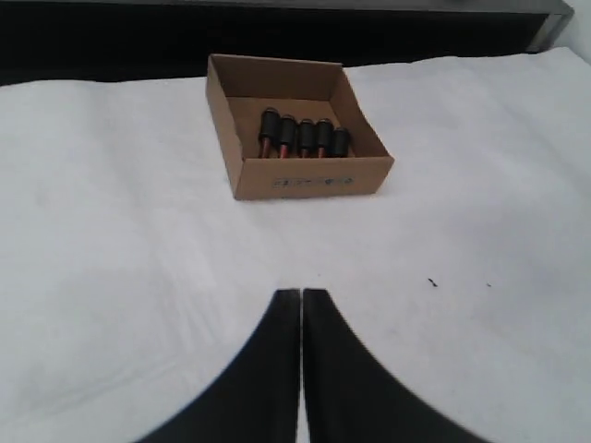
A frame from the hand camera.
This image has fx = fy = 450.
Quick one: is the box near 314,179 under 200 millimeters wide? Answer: Yes
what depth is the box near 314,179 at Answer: I'd estimate 41.8 centimeters.
